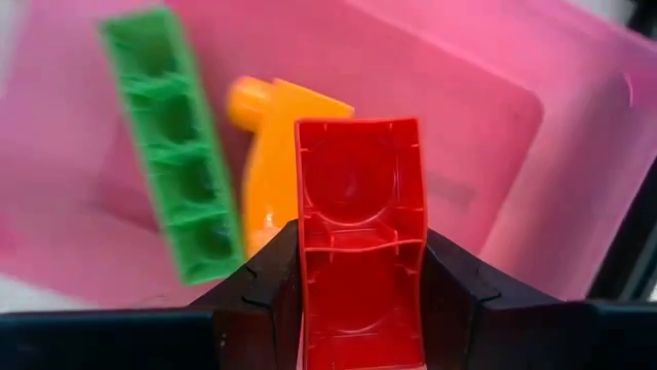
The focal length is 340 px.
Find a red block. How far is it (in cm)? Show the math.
Position in the image: (359, 155)
Edges: (300, 246), (424, 241)
Size in the image = √((424 - 300)² + (246 - 241)²) = 124 px
True size ≈ 3.1 cm
Distance = focal length × true size / size in the image = 340 × 3.1 / 124 = 8.5 cm
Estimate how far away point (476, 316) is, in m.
0.060
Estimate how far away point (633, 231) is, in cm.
20.5
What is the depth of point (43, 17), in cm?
17.9
